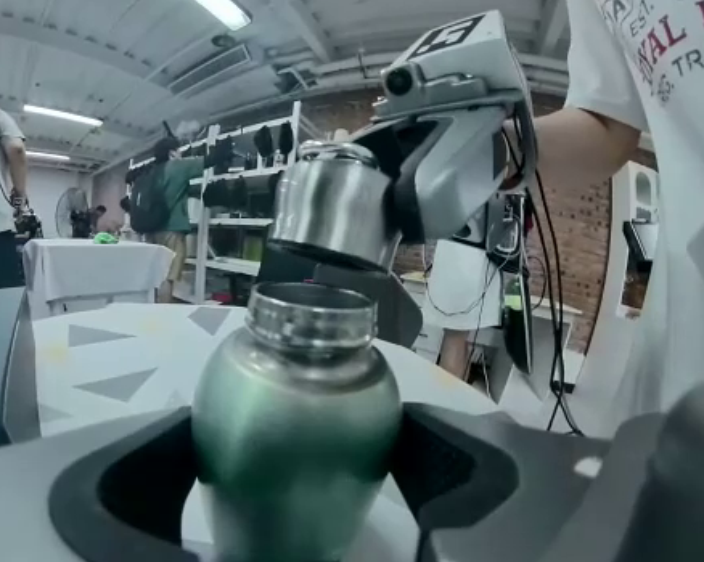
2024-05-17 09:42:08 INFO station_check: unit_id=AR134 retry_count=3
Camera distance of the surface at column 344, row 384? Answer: 7.2 cm
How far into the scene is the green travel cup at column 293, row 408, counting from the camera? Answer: 6.4 cm
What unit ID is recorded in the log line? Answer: The unit ID in the log line is AR134.
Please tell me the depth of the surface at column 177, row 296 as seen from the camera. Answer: 227.3 cm
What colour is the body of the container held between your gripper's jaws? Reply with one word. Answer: Green
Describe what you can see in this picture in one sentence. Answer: One gripper holds a rounded metallic container while another gripper holds a silver lid just above its open mouth, in a workspace with people, shelves and a brick wall behind.
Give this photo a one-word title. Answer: Uncapping
